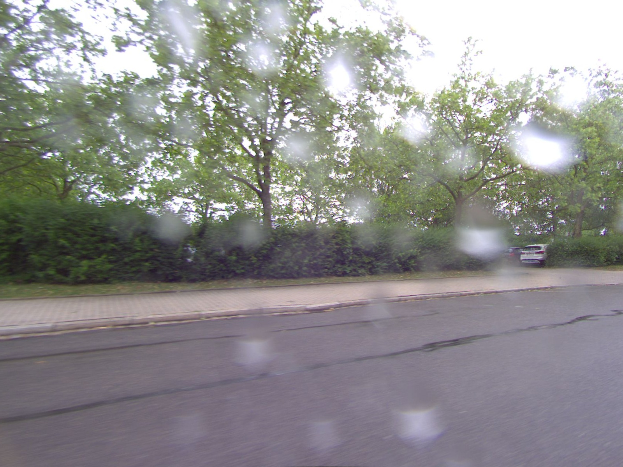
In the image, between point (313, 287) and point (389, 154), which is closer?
point (313, 287)

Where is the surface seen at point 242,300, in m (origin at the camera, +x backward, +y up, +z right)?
(-9.65, -1.62, -1.72)

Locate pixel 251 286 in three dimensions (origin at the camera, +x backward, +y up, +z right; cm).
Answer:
(-1213, -159, -187)

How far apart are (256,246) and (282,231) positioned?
3.73 ft

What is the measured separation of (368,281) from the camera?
13768 mm

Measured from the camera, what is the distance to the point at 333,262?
15.2 metres

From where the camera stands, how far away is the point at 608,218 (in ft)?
96.1

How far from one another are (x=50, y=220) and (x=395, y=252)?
12158 mm

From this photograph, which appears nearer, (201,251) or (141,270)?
(141,270)

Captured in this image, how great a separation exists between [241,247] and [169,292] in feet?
10.8

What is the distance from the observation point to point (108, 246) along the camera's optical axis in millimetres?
11925

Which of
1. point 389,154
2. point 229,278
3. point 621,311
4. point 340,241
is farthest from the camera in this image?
point 389,154

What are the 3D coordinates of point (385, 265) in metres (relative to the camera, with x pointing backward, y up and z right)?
(-16.49, -1.36, 3.22)

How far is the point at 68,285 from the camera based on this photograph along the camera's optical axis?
1094 cm

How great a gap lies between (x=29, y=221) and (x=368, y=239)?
11.4m

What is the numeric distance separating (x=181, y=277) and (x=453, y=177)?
12.1 m

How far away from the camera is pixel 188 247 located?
533 inches

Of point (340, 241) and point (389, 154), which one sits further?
point (389, 154)

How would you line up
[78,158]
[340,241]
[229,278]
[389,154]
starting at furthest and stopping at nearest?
[78,158], [389,154], [340,241], [229,278]

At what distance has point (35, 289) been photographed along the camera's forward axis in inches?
404

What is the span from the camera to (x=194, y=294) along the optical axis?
1059cm

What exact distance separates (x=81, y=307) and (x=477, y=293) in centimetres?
1075

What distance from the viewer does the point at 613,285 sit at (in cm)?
1396
